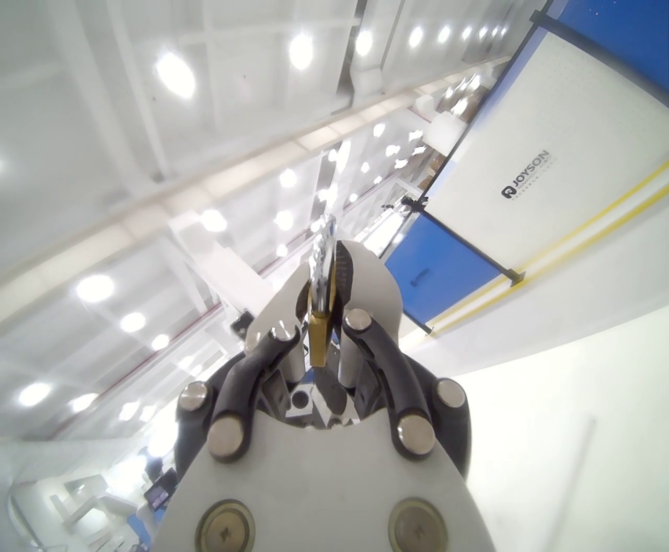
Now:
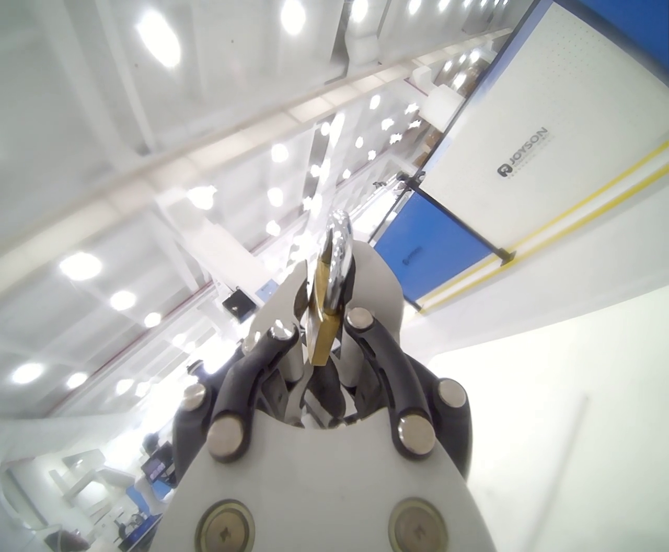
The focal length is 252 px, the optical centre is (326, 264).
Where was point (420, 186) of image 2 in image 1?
[425, 208]
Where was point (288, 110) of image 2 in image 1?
[297, 139]
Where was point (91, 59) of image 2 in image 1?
[113, 93]
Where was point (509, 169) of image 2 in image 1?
[513, 191]
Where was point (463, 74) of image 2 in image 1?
[464, 101]
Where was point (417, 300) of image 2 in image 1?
[427, 322]
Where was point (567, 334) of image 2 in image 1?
[574, 355]
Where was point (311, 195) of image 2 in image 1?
[319, 218]
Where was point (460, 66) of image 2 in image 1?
[461, 93]
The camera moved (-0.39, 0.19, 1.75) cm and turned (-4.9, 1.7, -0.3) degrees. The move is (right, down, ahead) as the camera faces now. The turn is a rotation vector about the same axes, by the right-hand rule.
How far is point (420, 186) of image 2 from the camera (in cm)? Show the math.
Match in image 1: (425, 208)
Lens distortion: small
With the camera's turn undone = (425, 208) rotated by (4.9, -1.7, 0.3) degrees = (419, 186)
Parallax in x = 419 − 420 = -1 px, too small to triangulate
Depth by eye ≈ 239.6 cm
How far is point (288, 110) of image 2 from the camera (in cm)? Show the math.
Match in image 1: (297, 139)
Lens distortion: small
With the camera's turn undone = (297, 139) rotated by (4.9, -1.7, 0.3) degrees = (289, 110)
Parallax in x = 289 − 288 = 1 px, too small to triangulate
Depth by eye ≈ 499.3 cm
